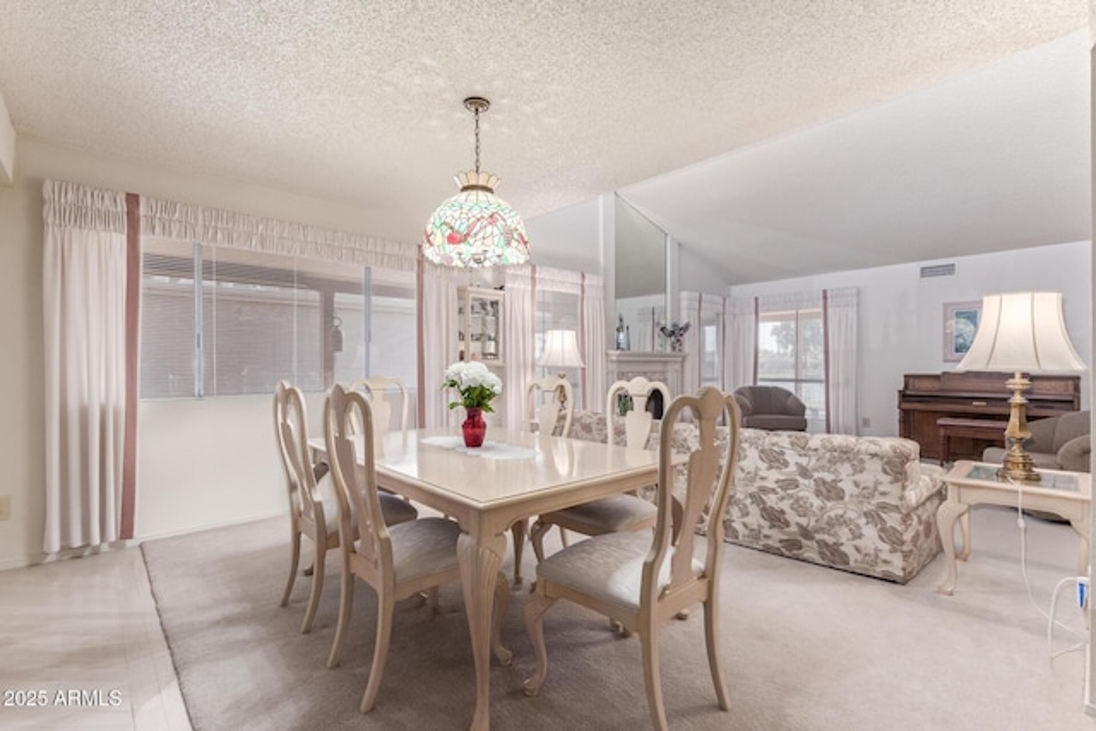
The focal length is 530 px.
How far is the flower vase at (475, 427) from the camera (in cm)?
249.6
